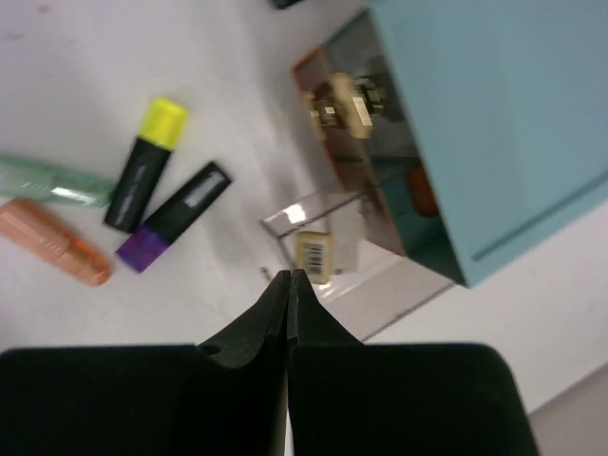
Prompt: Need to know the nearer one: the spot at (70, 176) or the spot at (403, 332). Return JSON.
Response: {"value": "spot at (70, 176)"}

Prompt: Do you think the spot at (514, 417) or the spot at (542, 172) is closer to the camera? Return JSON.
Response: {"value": "spot at (514, 417)"}

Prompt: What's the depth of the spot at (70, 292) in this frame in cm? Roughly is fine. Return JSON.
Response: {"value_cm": 29}

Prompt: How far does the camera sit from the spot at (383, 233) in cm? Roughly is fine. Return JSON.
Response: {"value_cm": 30}

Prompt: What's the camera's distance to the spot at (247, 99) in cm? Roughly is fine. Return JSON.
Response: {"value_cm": 30}

